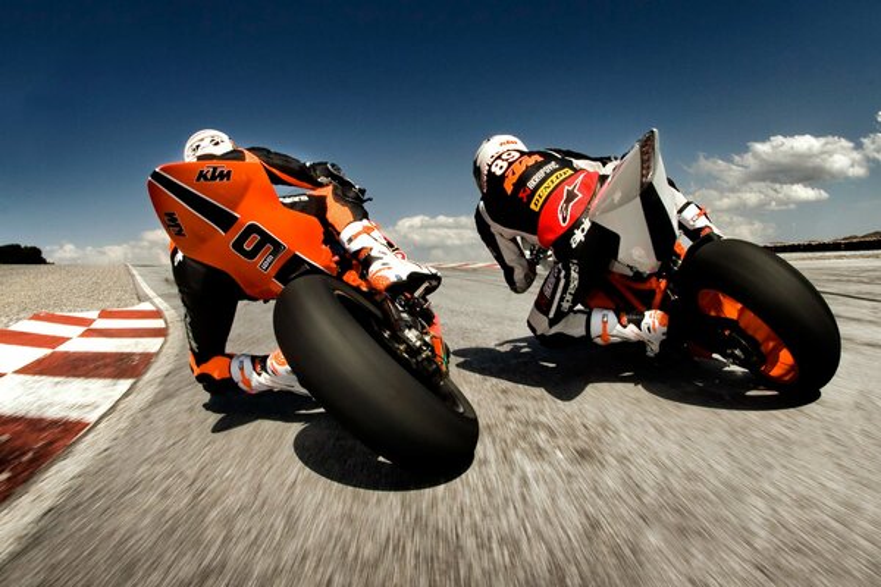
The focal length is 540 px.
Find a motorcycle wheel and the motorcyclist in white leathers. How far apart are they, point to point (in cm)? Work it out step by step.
Motorcycle wheel: at (370, 377), depth ≈ 115.5 cm
Motorcyclist in white leathers: at (552, 226), depth ≈ 208.5 cm
Difference in the image plane ≈ 73.6 cm
Depth difference = 208.5 - 115.5 = 93.0 cm
Distance = sqrt(difference in the image plane^2 + depth difference^2) = sqrt(73.6^2 + 93.0^2) = 118.6 cm
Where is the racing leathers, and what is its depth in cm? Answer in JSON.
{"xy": [225, 294], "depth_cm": 199.4}
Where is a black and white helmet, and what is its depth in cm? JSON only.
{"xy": [494, 153], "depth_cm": 244.6}
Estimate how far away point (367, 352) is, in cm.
117.8
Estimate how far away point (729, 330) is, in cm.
166.9
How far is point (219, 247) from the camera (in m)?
1.905
